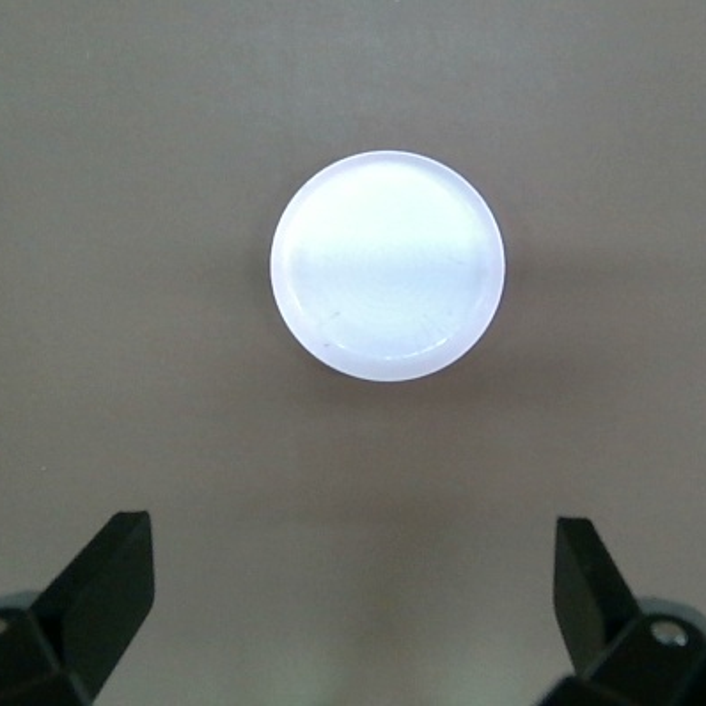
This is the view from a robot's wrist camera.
<question>With the gripper opened to 3 inches, will the white plate at pixel x=387, y=249 fit between the fingers?</question>
<answer>no</answer>
<question>Depth reading at the white plate at pixel x=387, y=249, in inches?</question>
<answer>21.5 inches</answer>
